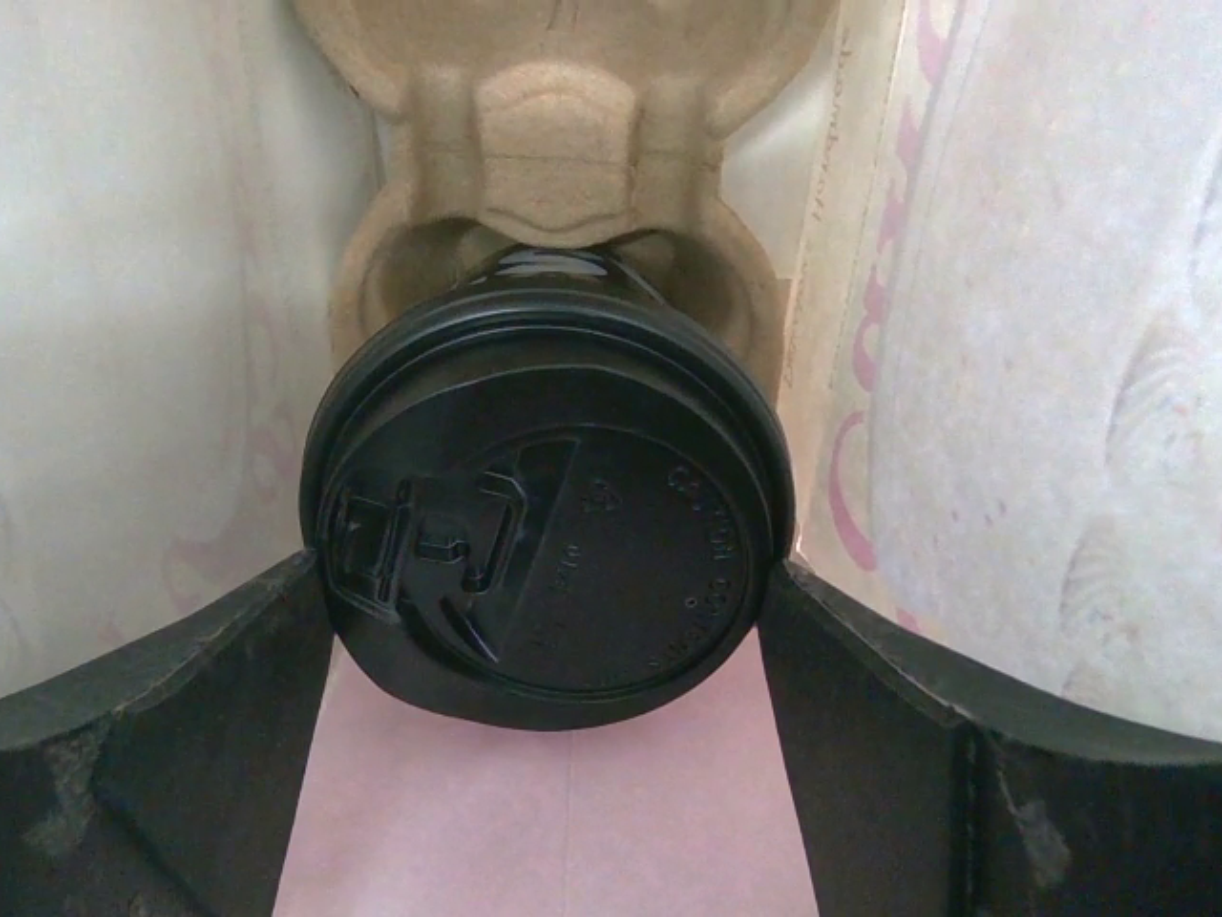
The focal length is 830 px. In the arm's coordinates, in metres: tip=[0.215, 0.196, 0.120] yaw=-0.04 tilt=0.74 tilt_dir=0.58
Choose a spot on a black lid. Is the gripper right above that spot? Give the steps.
Black lid: pixel (545, 476)
Spot straight below the gripper: (544, 568)
Error right in the picture ≈ -0.002 m
Error up in the picture ≈ 0.021 m
Picture right, in the arm's axes = (cos(yaw), sin(yaw)) = (cos(-0.04), sin(-0.04)) = (0.999, -0.040)
Picture up, in the arm's axes = (-sin(yaw), cos(yaw)) = (0.040, 0.999)
Move = error right * picture right + error up * picture up = -0.002 * (0.999, -0.040) + 0.021 * (0.040, 0.999) = (-0.001, 0.021) m
Goal = tip + move = (0.215, 0.196) + (-0.001, 0.021) = (0.214, 0.217) m
Length of the move = sqrt((-0.001)^2 + 0.021^2) = 0.021 m
Lined up (within 0.02 m)? 0.021 >= 0.02, so no
